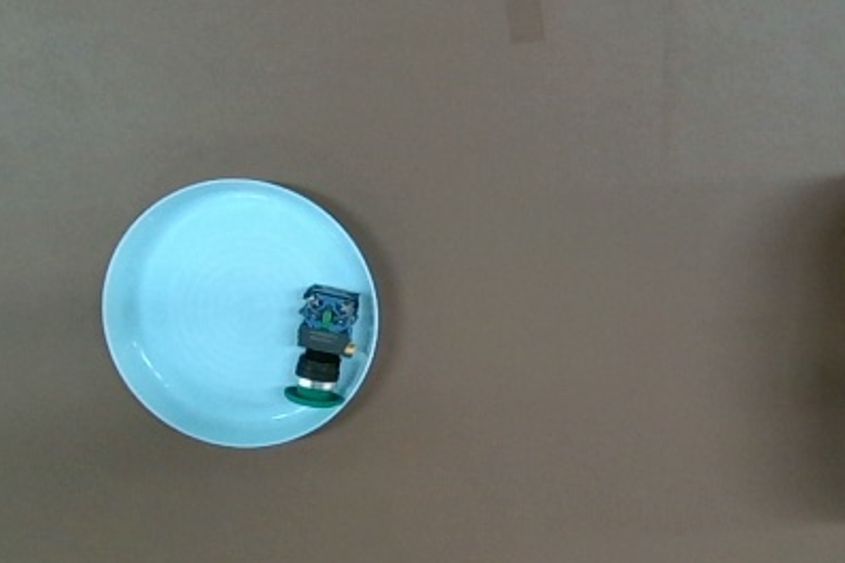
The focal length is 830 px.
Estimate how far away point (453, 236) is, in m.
0.57
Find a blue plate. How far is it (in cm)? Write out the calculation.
Position in the image: (211, 275)
Edges: (239, 181), (239, 445)
Size in pixels = 445 - 181 = 264 px
Physical size ≈ 18.3 cm
Distance = focal length * physical size / size in pixels = 830 * 18.3 / 264 = 57.5 cm
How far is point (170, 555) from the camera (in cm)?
60.3
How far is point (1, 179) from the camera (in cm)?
55.6
